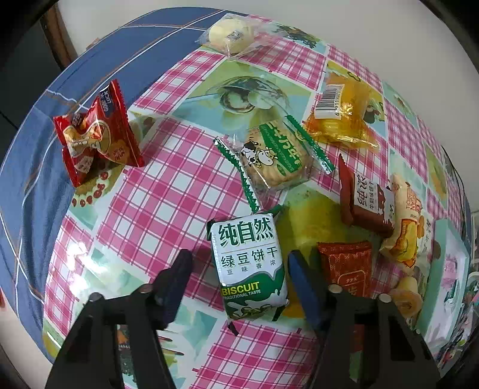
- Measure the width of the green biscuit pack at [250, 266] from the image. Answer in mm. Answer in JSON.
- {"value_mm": 39}
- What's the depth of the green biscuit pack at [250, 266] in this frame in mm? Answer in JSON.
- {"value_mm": 101}
